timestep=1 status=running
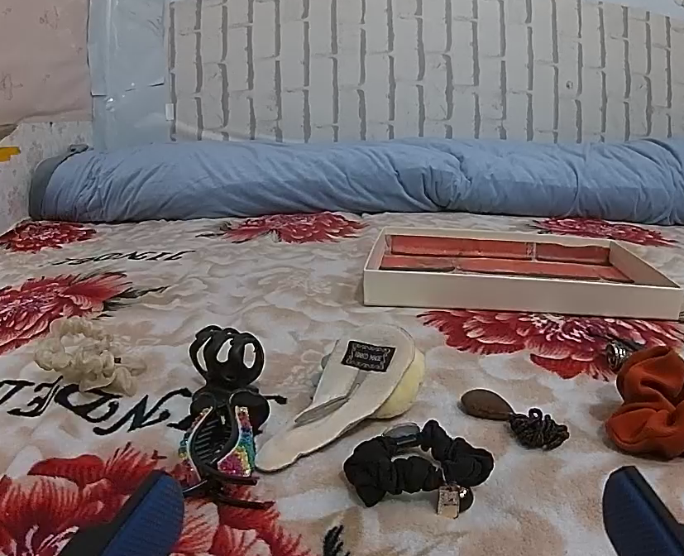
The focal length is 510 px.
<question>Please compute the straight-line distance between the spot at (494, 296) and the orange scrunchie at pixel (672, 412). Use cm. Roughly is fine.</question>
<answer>25 centimeters</answer>
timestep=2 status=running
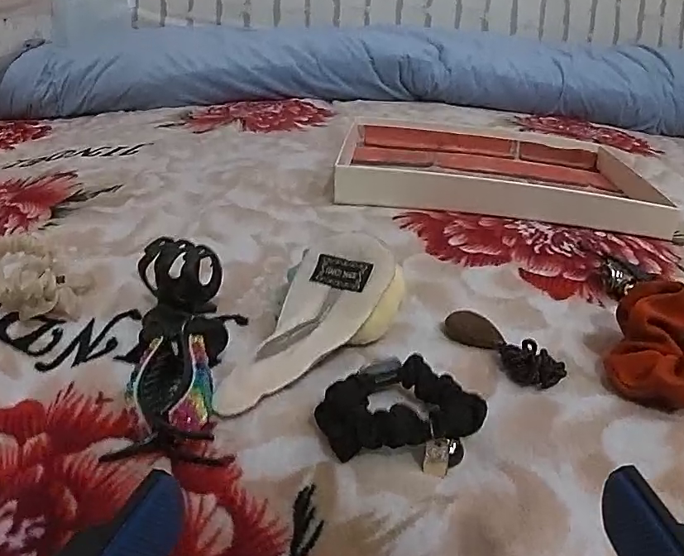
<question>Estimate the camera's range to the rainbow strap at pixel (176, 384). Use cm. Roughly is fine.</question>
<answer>21 centimeters</answer>
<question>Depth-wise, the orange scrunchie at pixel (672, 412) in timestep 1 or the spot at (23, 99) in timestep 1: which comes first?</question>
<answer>The orange scrunchie at pixel (672, 412) in timestep 1</answer>
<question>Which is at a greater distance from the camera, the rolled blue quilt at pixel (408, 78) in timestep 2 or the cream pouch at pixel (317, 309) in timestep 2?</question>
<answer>The rolled blue quilt</answer>
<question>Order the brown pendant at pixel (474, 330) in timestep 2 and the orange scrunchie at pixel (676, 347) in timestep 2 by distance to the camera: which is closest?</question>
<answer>The orange scrunchie</answer>
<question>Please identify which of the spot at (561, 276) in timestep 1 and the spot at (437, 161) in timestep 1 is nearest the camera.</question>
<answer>The spot at (561, 276) in timestep 1</answer>
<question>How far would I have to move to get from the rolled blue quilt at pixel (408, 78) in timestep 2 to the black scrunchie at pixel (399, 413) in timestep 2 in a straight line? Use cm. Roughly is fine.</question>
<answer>87 centimeters</answer>
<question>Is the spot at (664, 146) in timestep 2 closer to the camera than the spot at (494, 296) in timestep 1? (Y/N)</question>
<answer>N</answer>
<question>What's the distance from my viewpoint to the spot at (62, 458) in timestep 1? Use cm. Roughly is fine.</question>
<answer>24 centimeters</answer>
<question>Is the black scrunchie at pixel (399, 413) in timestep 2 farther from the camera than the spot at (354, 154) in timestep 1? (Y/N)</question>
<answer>N</answer>
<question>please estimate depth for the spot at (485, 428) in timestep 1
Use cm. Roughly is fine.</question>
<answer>28 centimeters</answer>
